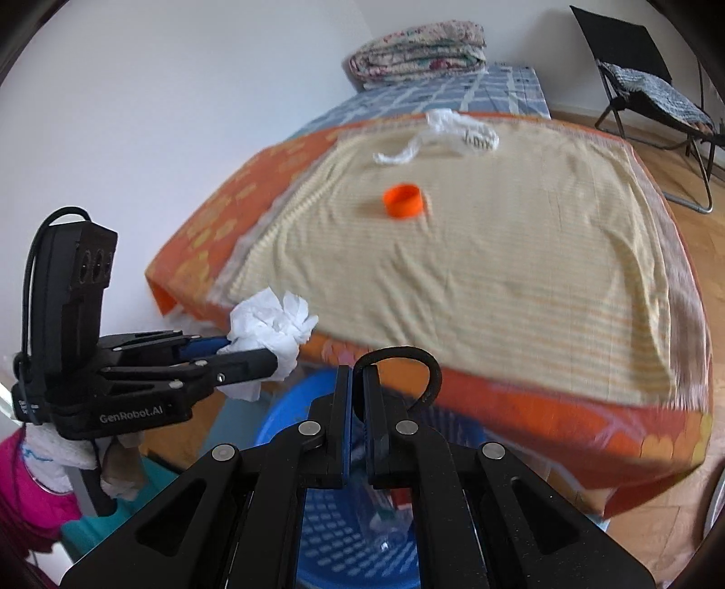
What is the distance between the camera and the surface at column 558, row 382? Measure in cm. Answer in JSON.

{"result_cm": 16.1}

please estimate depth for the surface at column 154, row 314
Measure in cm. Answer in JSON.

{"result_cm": 73.7}

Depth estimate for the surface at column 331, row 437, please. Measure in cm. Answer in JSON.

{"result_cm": 7.7}

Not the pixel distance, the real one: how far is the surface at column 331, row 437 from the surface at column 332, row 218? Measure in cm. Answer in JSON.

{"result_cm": 33.2}

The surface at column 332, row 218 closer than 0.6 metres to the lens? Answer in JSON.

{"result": true}

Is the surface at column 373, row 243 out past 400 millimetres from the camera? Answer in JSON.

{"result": false}

